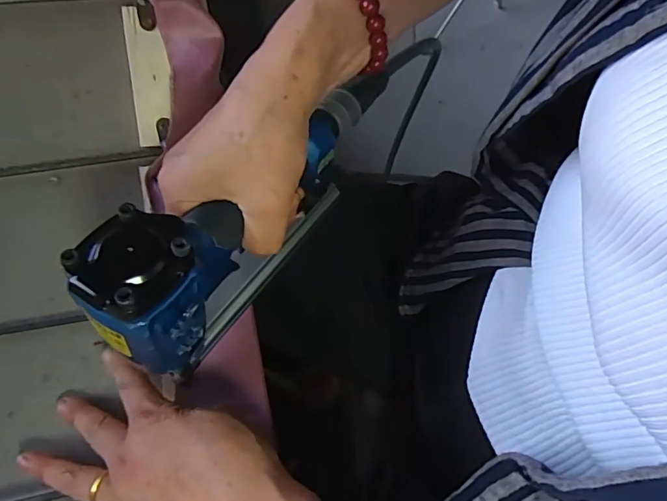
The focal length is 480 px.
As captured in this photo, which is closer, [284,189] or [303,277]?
[284,189]

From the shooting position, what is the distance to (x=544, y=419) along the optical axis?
0.233 metres

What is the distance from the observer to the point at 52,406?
12.00 inches

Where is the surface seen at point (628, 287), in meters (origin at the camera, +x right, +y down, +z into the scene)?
(0.102, 0.013, 0.166)

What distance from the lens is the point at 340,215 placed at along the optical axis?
441 mm

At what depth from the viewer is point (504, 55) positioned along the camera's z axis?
1124mm

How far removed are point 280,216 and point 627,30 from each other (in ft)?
0.529

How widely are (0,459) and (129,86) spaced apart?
25.8 cm

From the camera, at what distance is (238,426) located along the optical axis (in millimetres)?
253

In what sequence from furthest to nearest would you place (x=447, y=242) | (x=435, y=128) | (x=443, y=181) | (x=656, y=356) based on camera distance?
1. (x=435, y=128)
2. (x=443, y=181)
3. (x=447, y=242)
4. (x=656, y=356)

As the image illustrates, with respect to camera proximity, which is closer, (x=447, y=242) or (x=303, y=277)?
(x=447, y=242)

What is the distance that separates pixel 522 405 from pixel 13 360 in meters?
0.311

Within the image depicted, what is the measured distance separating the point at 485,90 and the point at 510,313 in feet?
3.232

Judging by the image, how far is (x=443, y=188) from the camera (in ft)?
1.427

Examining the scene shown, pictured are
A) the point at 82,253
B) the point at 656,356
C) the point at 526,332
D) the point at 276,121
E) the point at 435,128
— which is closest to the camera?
the point at 656,356

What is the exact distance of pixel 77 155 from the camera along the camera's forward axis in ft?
1.166

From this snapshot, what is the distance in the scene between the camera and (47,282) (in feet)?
1.145

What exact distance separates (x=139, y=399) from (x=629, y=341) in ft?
0.781

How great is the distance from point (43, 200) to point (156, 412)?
0.196 m

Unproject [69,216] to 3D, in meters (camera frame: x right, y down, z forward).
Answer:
(-0.197, -0.025, 0.357)

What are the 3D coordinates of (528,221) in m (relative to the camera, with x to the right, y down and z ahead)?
(0.119, -0.018, 0.293)

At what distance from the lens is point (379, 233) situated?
44.1cm

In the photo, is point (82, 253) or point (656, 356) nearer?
point (656, 356)
